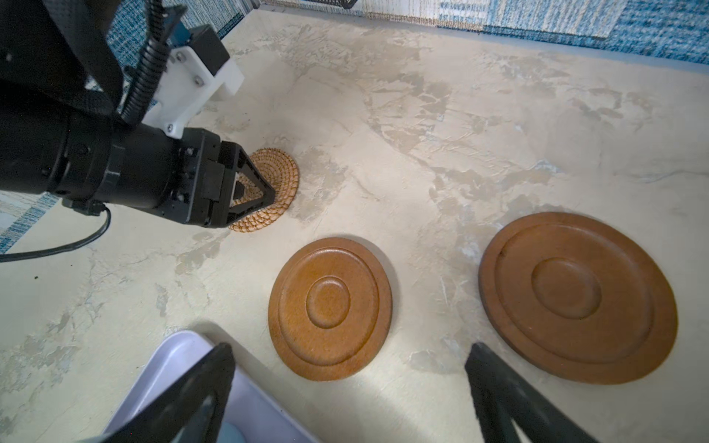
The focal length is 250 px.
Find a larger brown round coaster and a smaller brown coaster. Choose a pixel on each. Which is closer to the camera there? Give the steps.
Larger brown round coaster: at (577, 296), depth ≈ 17.4 cm
Smaller brown coaster: at (274, 163), depth ≈ 30.3 cm
Compare the depths: 17.4 < 30.3
Closer to the camera: larger brown round coaster
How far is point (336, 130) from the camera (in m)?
0.307
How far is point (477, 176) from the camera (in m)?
0.235
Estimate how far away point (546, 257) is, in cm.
18.6
